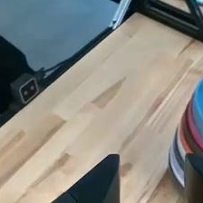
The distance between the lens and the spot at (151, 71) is seventy-two centimetres.
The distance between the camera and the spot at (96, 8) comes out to two hundred thirty-one centimetres.
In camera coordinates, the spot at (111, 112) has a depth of sixty-three centimetres.
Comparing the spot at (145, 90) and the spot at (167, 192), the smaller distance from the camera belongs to the spot at (167, 192).
